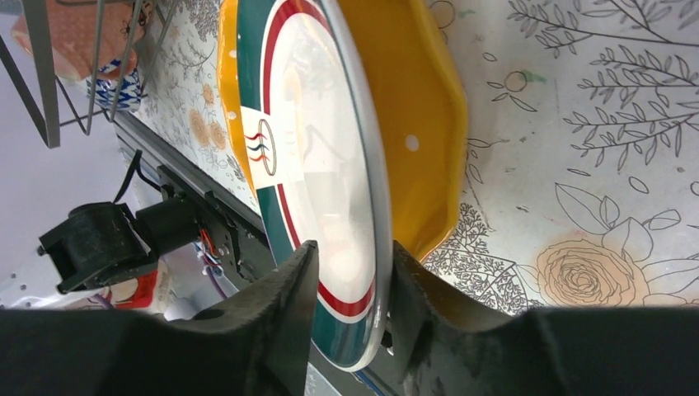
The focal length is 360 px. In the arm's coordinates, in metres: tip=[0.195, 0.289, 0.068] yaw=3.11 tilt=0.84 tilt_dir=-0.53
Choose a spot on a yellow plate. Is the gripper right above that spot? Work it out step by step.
Yellow plate: at (418, 96)
Spot straight below the gripper: (423, 201)
Gap right in the picture ≈ -0.009 m
Gap up in the picture ≈ 0.052 m
Picture right, in the arm's axes = (cos(yaw), sin(yaw)) = (cos(3.11), sin(3.11)) = (-1.000, 0.032)
Picture up, in the arm's axes = (-sin(yaw), cos(yaw)) = (-0.032, -1.000)
Move = gap right · picture right + gap up · picture up = -0.009 · (-1.000, 0.032) + 0.052 · (-0.032, -1.000) = (0.007, -0.052) m
New position = tip + move = (0.195, 0.289) + (0.007, -0.052) = (0.202, 0.237) m
Length of the move = √(0.007² + (-0.052)²) = 0.052 m
Lined up (within 0.02 m)? 0.052 ≥ 0.02, so no
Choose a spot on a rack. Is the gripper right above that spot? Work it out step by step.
Rack: at (47, 121)
Spot straight below the gripper: (423, 201)
Gap right in the picture ≈ -0.322 m
Gap up in the picture ≈ 0.001 m
Picture right, in the arm's axes = (cos(yaw), sin(yaw)) = (cos(3.11), sin(3.11)) = (-1.000, 0.032)
Picture up, in the arm's axes = (-sin(yaw), cos(yaw)) = (-0.032, -1.000)
Move = gap right · picture right + gap up · picture up = -0.322 · (-1.000, 0.032) + 0.001 · (-0.032, -1.000) = (0.322, -0.011) m
New position = tip + move = (0.195, 0.289) + (0.322, -0.011) = (0.517, 0.278) m
Length of the move = √(0.322² + (-0.011)²) = 0.322 m
Lined up (within 0.02 m)? 0.322 ≥ 0.02, so no
